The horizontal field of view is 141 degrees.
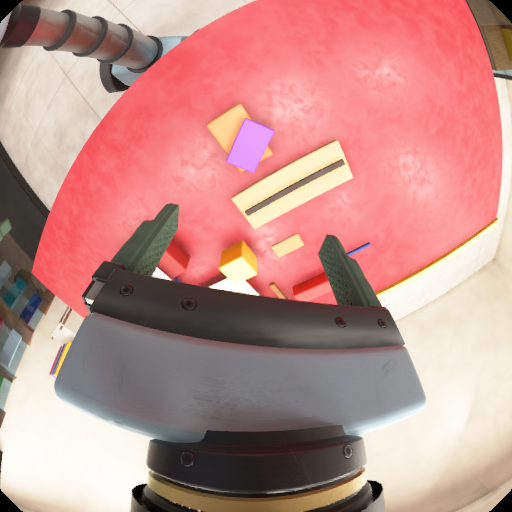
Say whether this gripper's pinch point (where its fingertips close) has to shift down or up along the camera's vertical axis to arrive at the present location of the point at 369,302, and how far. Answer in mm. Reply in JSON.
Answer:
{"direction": "down", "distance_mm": 44}

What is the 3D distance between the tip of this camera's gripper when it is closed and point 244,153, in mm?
334

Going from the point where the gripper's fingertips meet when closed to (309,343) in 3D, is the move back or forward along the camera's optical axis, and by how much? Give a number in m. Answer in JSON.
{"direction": "back", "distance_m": 0.095}

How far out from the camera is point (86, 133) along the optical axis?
969mm

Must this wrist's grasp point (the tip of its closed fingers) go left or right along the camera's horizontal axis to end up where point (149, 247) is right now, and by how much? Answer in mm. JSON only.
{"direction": "left", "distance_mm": 51}

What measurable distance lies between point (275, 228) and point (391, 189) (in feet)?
1.201

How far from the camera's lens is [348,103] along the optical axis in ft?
1.177

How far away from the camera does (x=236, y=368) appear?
4.5cm

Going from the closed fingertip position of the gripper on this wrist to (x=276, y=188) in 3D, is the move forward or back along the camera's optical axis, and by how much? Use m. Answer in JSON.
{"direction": "forward", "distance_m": 0.337}

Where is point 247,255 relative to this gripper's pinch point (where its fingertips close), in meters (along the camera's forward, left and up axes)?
(0.425, 0.022, -0.018)

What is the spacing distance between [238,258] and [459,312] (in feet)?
11.264

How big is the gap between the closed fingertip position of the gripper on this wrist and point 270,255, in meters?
0.491

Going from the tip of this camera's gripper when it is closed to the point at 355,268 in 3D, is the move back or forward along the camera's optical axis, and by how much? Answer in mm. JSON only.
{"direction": "back", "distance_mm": 31}

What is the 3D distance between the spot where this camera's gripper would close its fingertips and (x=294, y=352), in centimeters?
11.0

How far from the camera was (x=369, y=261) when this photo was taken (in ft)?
2.188

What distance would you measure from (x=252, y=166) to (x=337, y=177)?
21.3 cm

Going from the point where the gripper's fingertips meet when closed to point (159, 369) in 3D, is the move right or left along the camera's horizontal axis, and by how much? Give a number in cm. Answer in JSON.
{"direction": "left", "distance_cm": 2.0}

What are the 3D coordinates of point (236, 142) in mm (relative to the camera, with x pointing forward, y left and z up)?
(399, 42, 242)

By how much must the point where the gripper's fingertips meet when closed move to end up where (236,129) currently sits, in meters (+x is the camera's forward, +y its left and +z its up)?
(0.242, 0.040, 0.254)

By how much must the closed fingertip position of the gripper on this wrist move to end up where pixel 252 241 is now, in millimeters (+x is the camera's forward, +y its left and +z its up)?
(454, 8, 23)
